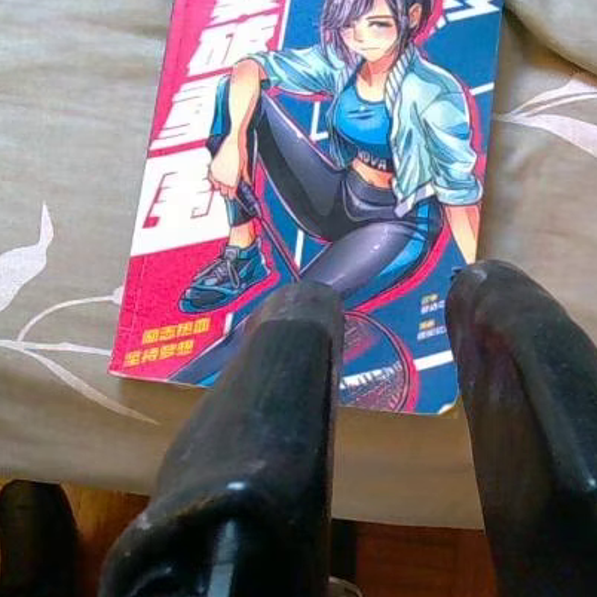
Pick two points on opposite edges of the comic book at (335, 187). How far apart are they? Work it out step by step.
Physical size ≈ 14.4 cm
Endpoints: (145, 163), (479, 206)
Apparent size = √((479 - 145)² + (206 - 163)²) = 337 px
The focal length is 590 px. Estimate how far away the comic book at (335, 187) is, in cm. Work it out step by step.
Distance = focal length · physical size / apparent size = 590 · 14.4 / 337 = 25.2 cm
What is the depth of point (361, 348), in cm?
23.8
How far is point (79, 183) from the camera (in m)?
0.258
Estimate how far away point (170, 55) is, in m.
0.258
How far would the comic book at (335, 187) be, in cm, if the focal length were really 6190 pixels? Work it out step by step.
Distance = focal length · physical size / apparent size = 6190 · 14.4 / 337 = 264.5 cm
